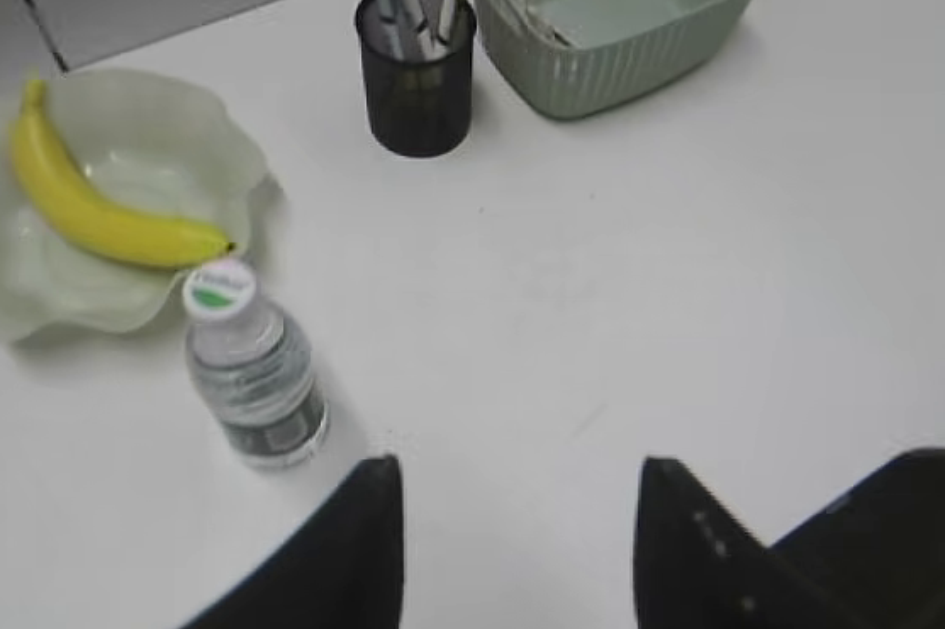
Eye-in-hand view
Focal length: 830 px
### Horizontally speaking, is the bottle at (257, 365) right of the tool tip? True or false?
False

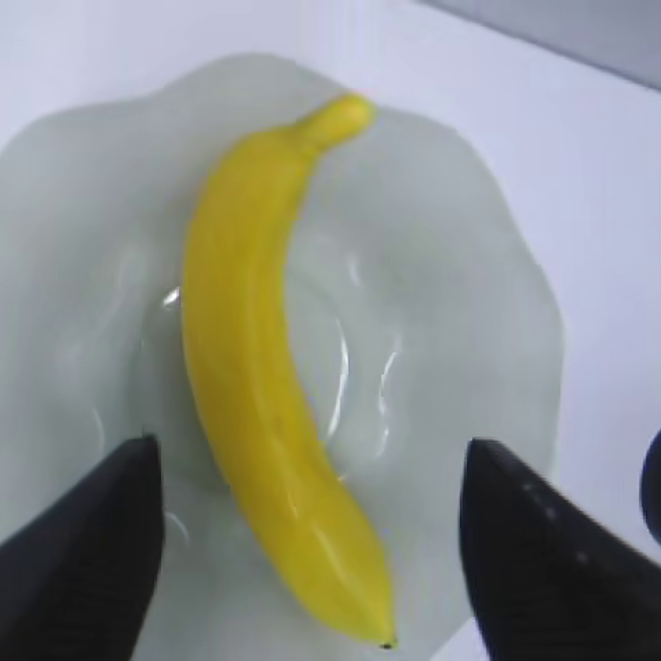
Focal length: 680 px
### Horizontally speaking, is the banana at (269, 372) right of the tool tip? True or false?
False

